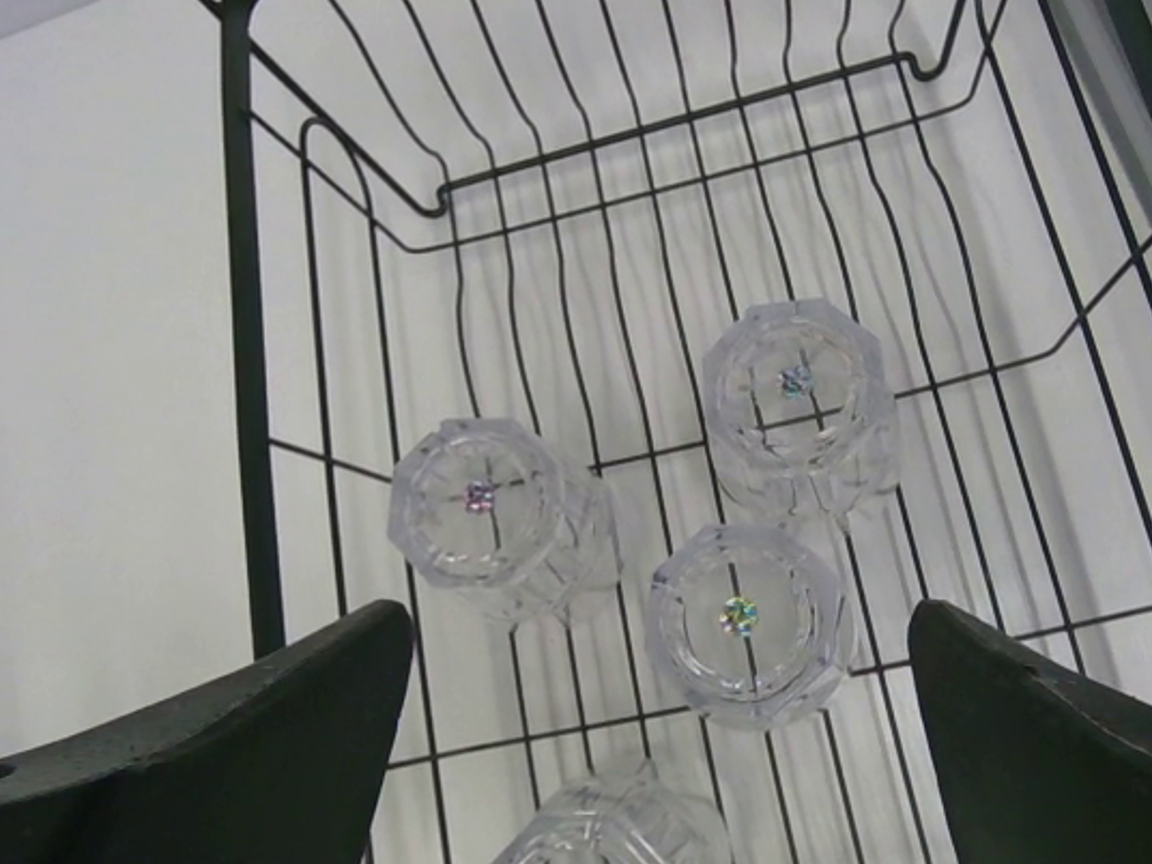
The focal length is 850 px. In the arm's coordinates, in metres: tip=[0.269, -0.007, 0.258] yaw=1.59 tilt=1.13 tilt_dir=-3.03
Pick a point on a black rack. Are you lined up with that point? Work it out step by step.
Black rack: at (546, 205)
Spot straight below the gripper: (734, 663)
Offset right in the picture ≈ -0.107 m
Offset up in the picture ≈ 0.245 m
Picture right, in the arm's axes = (cos(yaw), sin(yaw)) = (cos(1.59), sin(1.59)) = (-0.019, 1.000)
Picture up, in the arm's axes = (-sin(yaw), cos(yaw)) = (-1.000, -0.019)
Move = offset right · picture right + offset up · picture up = -0.107 · (-0.019, 1.000) + 0.245 · (-1.000, -0.019) = (-0.243, -0.112) m
Target = tip + move = (0.269, -0.007) + (-0.243, -0.112) = (0.026, -0.119) m
Length of the move = √((-0.243)² + (-0.112)²) = 0.268 m
Lined up (within 0.02 m)? 0.268 ≥ 0.02, so no
